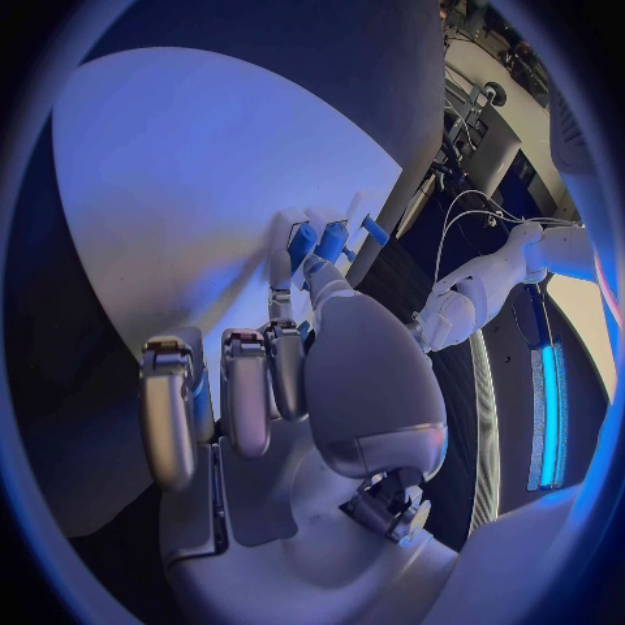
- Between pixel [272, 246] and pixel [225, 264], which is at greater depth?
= pixel [272, 246]
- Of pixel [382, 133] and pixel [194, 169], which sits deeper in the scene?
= pixel [382, 133]
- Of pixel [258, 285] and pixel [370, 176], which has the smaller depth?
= pixel [258, 285]
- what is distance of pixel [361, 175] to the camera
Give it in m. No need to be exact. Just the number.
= 0.16
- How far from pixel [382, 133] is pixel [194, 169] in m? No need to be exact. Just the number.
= 0.18
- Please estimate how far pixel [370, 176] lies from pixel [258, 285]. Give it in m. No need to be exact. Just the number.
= 0.17
